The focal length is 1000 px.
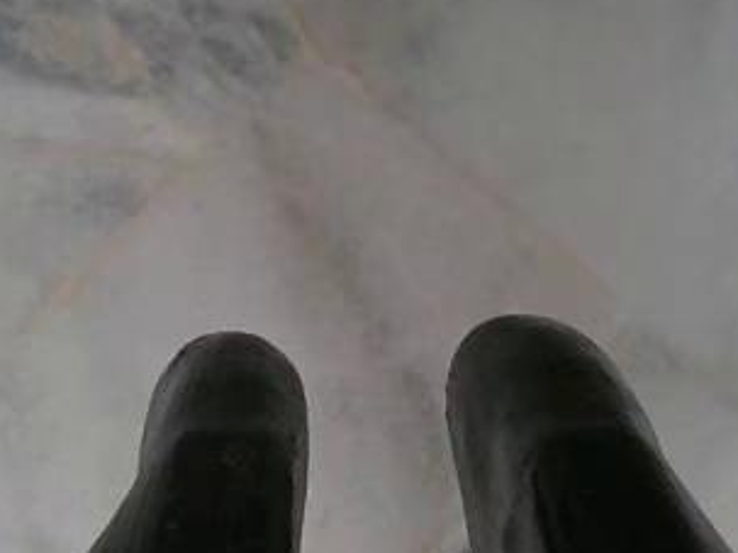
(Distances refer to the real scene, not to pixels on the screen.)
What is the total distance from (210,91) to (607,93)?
0.273m

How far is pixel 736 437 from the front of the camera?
650 mm

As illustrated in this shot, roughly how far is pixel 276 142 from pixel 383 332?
153 millimetres

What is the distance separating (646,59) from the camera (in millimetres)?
699

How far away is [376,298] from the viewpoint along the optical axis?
26.52 inches

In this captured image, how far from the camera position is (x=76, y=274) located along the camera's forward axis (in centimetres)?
68.7

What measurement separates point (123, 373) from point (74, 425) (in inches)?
1.89

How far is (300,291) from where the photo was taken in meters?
0.677

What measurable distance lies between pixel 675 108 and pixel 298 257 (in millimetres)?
273

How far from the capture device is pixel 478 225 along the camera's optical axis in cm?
68.0

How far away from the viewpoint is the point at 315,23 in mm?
715

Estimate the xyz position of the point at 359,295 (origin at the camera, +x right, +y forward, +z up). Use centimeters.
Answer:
(-0.7, 67.4, -1.3)

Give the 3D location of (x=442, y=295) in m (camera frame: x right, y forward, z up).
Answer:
(0.048, 0.672, -0.013)

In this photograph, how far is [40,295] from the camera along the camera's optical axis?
686 mm

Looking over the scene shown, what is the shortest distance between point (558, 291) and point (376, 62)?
20.3 centimetres

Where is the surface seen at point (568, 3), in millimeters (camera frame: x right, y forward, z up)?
(136, 708, 187)

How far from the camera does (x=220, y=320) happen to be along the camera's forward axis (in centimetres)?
67.4

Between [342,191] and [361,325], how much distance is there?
9.4cm
